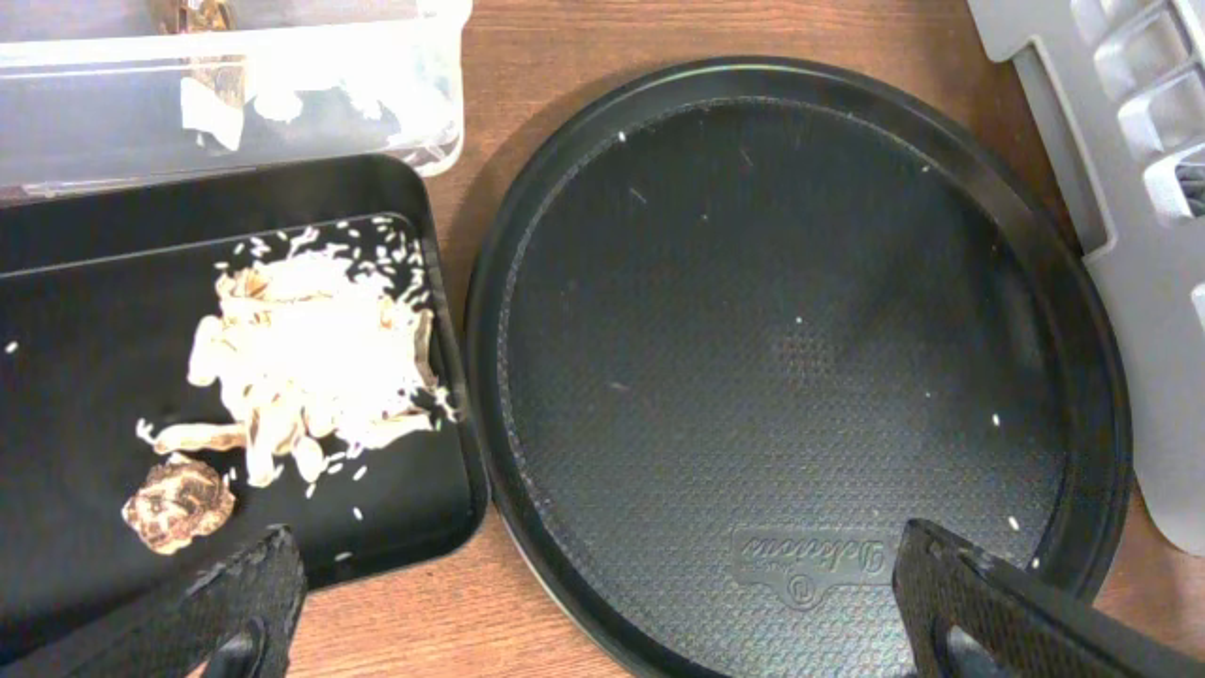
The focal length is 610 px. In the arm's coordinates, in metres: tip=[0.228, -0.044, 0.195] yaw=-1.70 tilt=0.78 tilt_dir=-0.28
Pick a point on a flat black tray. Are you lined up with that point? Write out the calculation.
Flat black tray: at (112, 283)
Spot straight below the gripper: (539, 543)
Offset right in the image ≈ -0.210 m
Offset up in the image ≈ 0.117 m
Image right, in the arm's axes = (cos(yaw), sin(yaw)) = (cos(-1.70), sin(-1.70)) = (-0.129, -0.992)
Image up, in the arm's axes = (-sin(yaw), cos(yaw)) = (0.992, -0.129)
Move = offset right × image right + offset up × image up = -0.210 × (-0.129, -0.992) + 0.117 × (0.992, -0.129) = (0.143, 0.193) m
Target = tip + move = (0.228, -0.044) + (0.143, 0.193) = (0.371, 0.149) m
Length of the move = √(0.143² + 0.193²) = 0.240 m
Lined up (within 0.02 m)? 0.240 ≥ 0.02, so no
